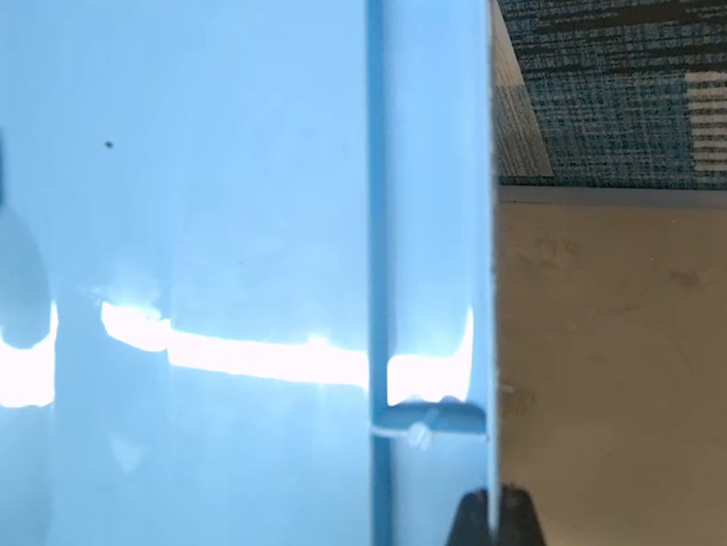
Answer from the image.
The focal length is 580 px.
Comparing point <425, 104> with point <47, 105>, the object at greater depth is point <47, 105>.
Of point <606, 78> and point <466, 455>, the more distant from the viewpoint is point <606, 78>.
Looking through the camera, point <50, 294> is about 0.15 meters away.
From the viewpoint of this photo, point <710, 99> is 0.41 meters away.
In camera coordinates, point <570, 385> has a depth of 0.43 meters.
